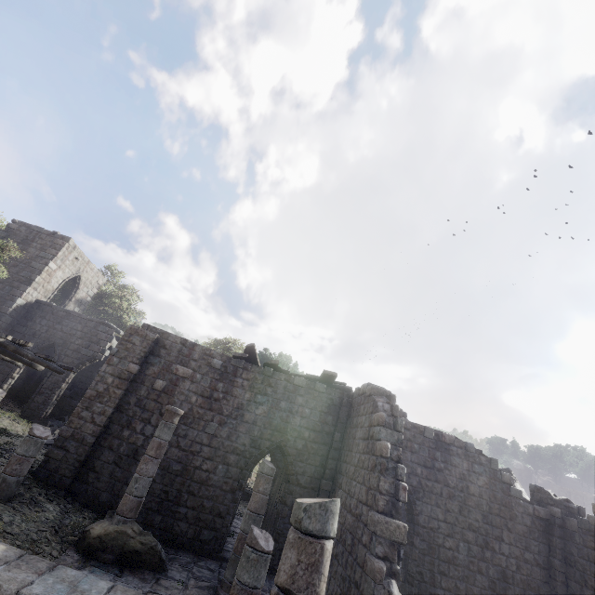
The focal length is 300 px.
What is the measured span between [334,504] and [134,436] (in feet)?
36.9

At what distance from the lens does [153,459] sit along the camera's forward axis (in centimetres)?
892

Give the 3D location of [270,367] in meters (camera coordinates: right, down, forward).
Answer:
(-1.27, 3.26, 13.83)

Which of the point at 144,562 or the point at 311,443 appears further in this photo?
the point at 311,443

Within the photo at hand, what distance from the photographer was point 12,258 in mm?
19734

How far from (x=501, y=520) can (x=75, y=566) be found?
588 inches

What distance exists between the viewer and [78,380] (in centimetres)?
2106

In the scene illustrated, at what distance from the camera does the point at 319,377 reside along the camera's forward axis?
46.2ft

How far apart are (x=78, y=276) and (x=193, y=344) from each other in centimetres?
1601

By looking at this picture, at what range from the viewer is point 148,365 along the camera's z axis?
12820mm

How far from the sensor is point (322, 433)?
41.8 feet

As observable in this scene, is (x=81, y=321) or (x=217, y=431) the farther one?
(x=81, y=321)

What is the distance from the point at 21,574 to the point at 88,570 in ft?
6.55

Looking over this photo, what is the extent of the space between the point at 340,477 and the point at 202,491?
5.25 meters

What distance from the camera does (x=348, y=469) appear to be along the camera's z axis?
1037cm

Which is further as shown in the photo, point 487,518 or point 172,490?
point 487,518

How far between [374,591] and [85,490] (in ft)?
33.9

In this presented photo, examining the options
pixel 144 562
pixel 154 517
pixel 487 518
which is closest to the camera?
pixel 144 562

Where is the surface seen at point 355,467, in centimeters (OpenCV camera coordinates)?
(191, 557, 976)

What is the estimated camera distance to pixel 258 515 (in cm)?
870

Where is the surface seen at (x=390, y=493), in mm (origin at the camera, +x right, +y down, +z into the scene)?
(2402, 5031, 7648)

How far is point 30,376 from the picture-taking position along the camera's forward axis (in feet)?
66.3

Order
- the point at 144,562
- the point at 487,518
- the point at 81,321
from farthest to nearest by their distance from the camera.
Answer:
the point at 81,321 → the point at 487,518 → the point at 144,562
